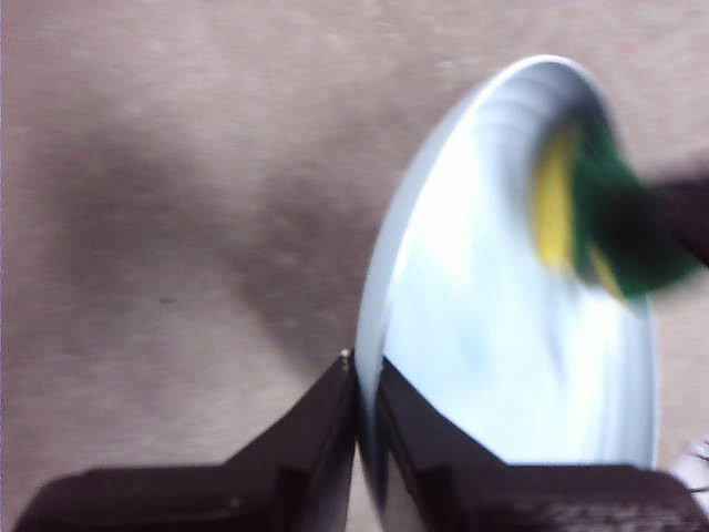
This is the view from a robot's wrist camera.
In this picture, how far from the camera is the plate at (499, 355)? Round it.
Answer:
Estimated at 18 cm.
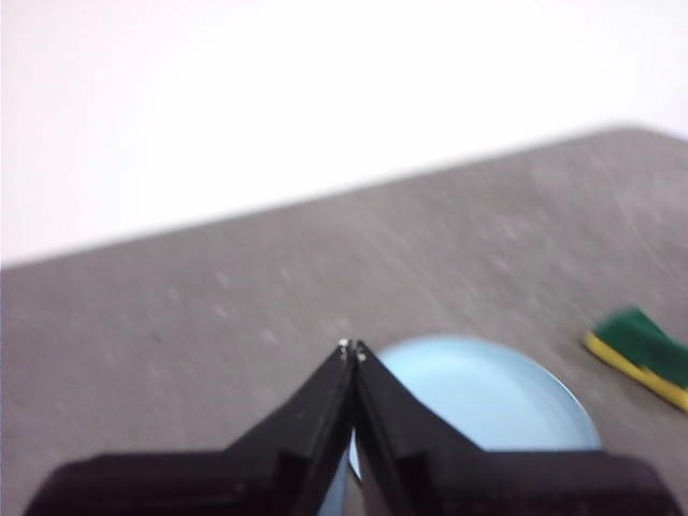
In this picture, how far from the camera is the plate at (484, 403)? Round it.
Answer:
Estimated at 44 cm.
